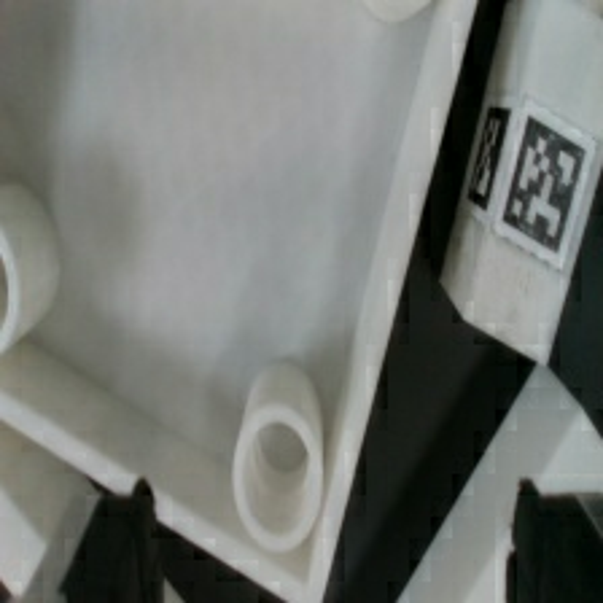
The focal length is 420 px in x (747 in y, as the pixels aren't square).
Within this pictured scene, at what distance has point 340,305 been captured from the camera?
0.172 metres

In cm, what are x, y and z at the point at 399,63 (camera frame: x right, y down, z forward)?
(3.5, -4.9, 15.8)

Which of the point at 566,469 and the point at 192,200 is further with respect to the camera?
the point at 192,200

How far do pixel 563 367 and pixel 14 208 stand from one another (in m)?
0.217

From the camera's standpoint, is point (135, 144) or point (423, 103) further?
point (135, 144)

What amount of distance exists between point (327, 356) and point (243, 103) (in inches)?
2.59

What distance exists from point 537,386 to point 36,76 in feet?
0.671

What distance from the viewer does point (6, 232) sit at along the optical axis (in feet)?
0.500

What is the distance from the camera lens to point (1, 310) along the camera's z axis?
162 mm

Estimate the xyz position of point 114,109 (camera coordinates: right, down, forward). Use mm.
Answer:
(-74, -41, 164)

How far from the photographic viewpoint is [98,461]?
158mm

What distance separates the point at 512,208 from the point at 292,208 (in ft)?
0.256

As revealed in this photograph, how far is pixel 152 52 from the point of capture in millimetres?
161

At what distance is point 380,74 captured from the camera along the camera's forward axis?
15.9 cm

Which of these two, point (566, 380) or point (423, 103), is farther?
point (566, 380)

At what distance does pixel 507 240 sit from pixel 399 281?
3.4cm

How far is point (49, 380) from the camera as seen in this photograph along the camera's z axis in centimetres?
17.1

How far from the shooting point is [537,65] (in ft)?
0.420

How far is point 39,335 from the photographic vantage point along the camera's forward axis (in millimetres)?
179

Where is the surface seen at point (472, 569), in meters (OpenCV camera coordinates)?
(0.062, 0.057, 0.159)

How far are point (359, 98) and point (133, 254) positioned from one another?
0.316 feet
